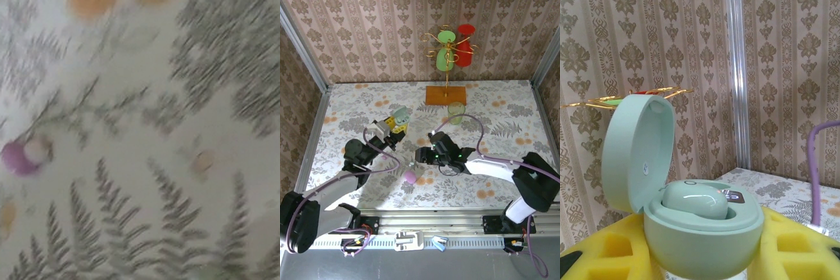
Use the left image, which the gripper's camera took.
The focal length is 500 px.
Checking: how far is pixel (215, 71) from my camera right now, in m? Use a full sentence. The camera sees pixel (215, 71) at a depth of 0.204 m.
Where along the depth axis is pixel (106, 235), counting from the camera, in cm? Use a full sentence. Pixel (106, 235) is at a depth of 22.4 cm.
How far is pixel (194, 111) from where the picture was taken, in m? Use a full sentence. Seen from the camera, pixel (194, 111) lies at a depth of 0.206 m.
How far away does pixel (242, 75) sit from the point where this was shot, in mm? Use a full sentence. In this image, the depth of pixel (242, 75) is roughly 195 mm.
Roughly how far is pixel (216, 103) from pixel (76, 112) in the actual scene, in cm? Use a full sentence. Pixel (76, 112) lies at a distance from pixel (216, 103) of about 8.0 cm.
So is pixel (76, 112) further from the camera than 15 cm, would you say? Yes
